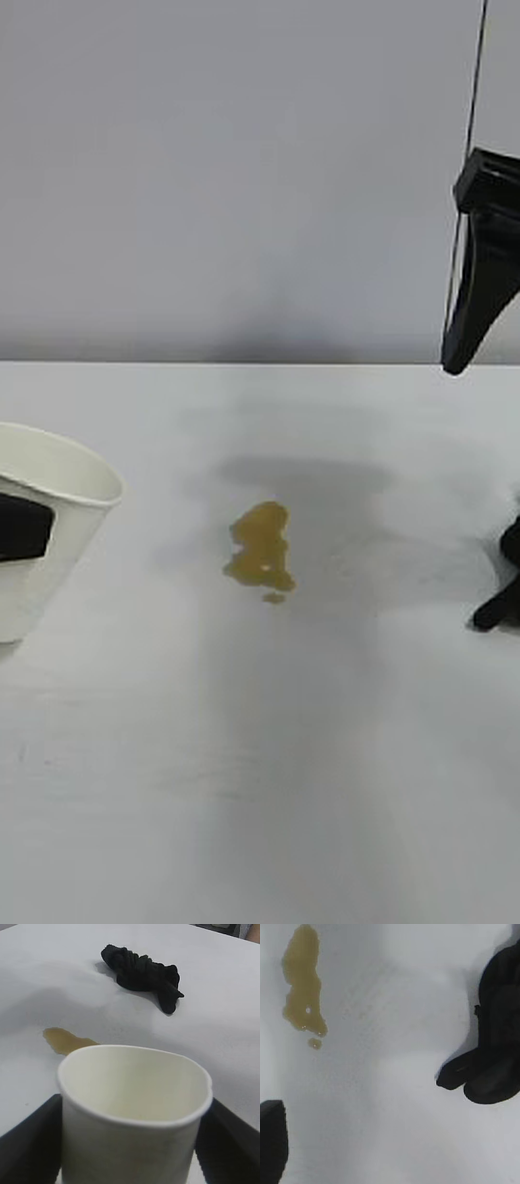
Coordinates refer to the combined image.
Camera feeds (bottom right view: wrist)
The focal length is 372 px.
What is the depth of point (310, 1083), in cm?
29.0
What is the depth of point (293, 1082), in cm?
29.4
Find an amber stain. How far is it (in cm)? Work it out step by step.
Pixel: (303, 983)
Opposite edges: (296, 928), (306, 1030)
Size in pixels = √((306 - 296)² + (1030 - 928)²) = 102 px
True size ≈ 7.6 cm
Depth = focal length · true size / size in pixels = 372 · 7.6 / 102 = 27.7 cm
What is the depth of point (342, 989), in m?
0.272
